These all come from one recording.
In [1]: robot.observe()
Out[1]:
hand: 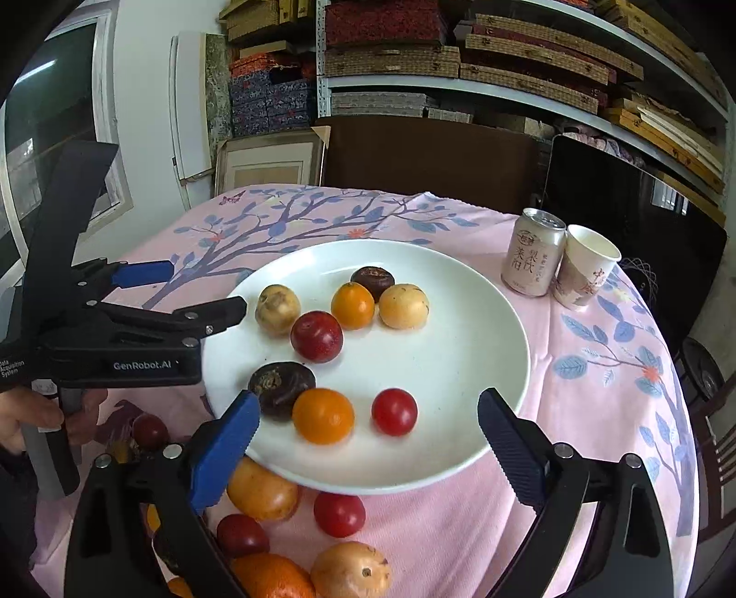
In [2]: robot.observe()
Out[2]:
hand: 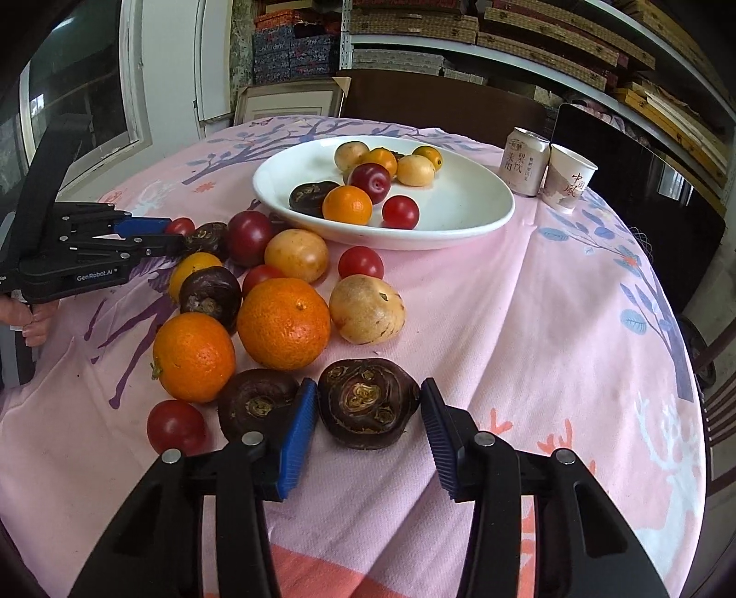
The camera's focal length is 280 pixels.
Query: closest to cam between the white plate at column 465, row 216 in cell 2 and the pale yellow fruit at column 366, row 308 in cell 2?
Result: the pale yellow fruit
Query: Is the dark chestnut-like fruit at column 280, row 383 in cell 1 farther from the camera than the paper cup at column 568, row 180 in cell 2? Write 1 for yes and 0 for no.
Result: 0
